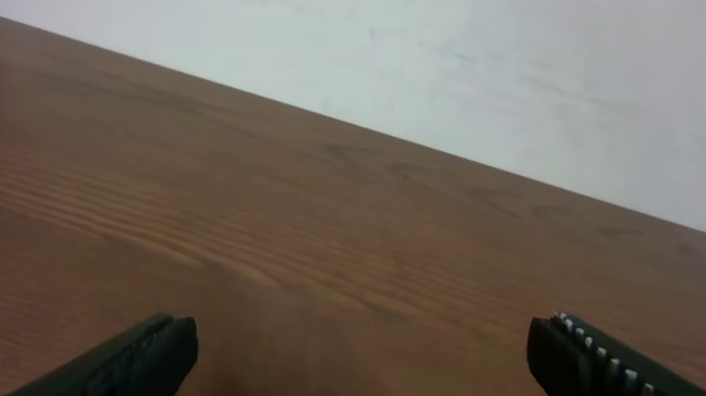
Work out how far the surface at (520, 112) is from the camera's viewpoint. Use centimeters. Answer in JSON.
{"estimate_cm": 58.4}

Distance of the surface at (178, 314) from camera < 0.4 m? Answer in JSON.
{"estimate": true}

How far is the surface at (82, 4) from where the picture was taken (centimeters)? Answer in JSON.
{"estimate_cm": 56.6}

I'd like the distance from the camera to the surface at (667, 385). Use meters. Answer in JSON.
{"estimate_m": 0.060}

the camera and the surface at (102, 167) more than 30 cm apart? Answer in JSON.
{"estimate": true}

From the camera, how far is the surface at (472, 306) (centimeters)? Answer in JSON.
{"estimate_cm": 36.0}

